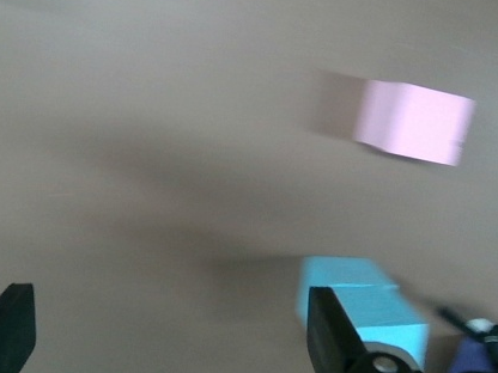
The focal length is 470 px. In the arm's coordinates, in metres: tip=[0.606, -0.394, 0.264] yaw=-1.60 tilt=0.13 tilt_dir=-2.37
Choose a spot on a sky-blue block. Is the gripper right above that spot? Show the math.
Sky-blue block: pixel (383, 318)
Where the gripper would land: (164, 138)
Error right in the image ≈ 0.169 m
Error up in the image ≈ -0.131 m
Image right, in the arm's axes = (cos(yaw), sin(yaw)) = (cos(-1.60), sin(-1.60)) = (-0.029, -1.000)
Image up, in the arm's axes = (-sin(yaw), cos(yaw)) = (1.000, -0.029)
Move = error right · image right + error up · image up = 0.169 · (-0.029, -1.000) + (-0.131) · (1.000, -0.029) = (-0.136, -0.165) m
Goal = tip + move = (0.606, -0.394) + (-0.136, -0.165) = (0.470, -0.559) m
Length of the move = √((-0.136)² + (-0.165)²) = 0.214 m
Lined up (within 0.02 m)? 0.214 ≥ 0.02, so no
